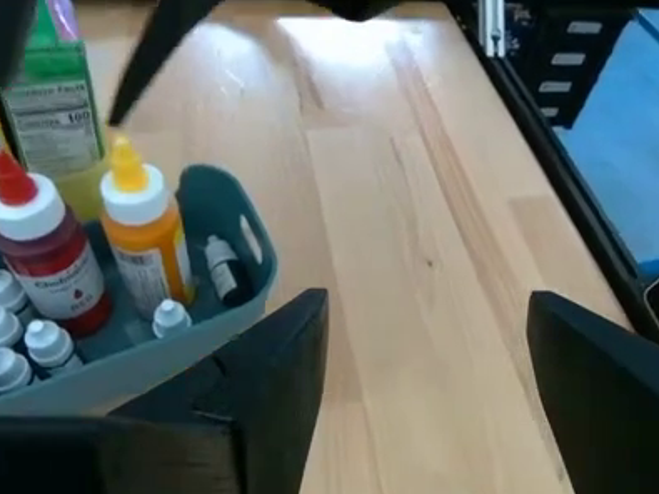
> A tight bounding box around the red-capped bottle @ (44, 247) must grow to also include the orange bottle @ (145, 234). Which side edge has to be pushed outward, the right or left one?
right
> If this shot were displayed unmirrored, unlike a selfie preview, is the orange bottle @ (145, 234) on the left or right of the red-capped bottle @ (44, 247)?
right
